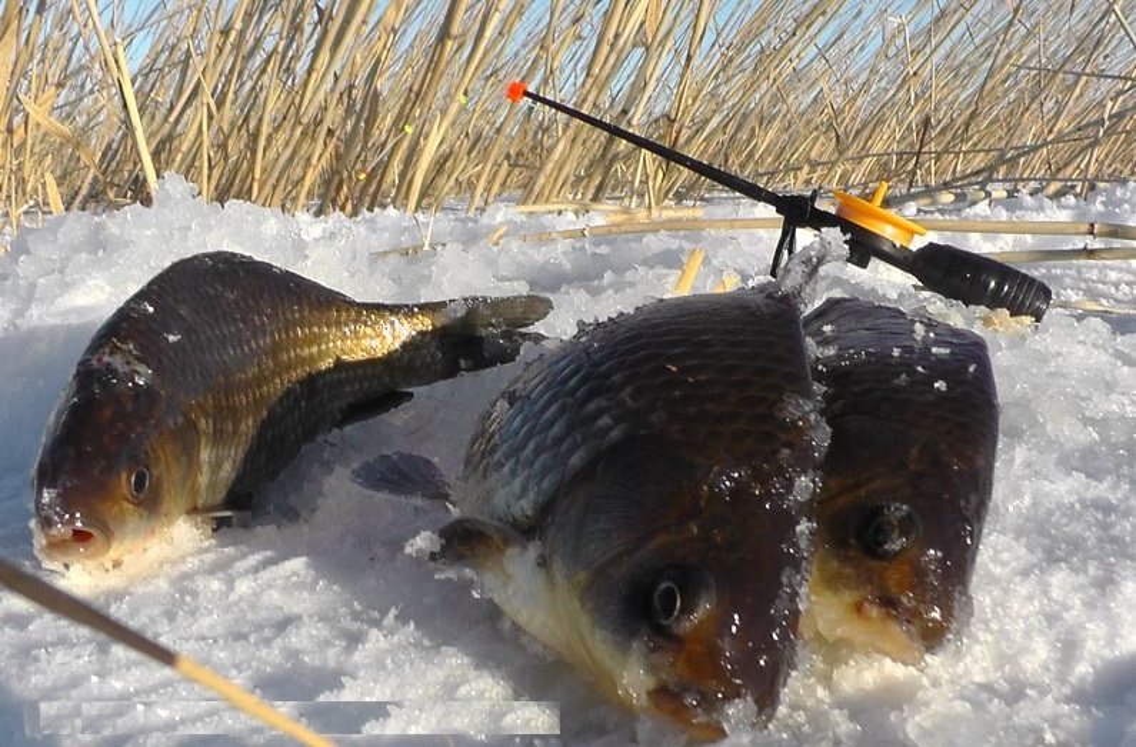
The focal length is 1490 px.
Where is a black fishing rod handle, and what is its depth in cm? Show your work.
Pixel: (979, 280)
Endpoints: (908, 257), (1048, 303)
Span in the image = √((1048 − 908)² + (303 − 257)²) = 147 px
Real span ≈ 9.7 cm
Depth = focal length × real span / span in the image = 1490 × 9.7 / 147 = 98.3 cm
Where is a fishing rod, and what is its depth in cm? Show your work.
Pixel: (858, 232)
Endpoints: (506, 94), (1046, 309)
Span in the image = √((1046 − 506)² + (309 − 94)²) = 581 px
Real span ≈ 38.4 cm
Depth = focal length × real span / span in the image = 1490 × 38.4 / 581 = 98.5 cm
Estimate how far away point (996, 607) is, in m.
0.710
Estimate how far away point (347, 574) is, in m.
0.765
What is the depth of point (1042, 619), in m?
0.703
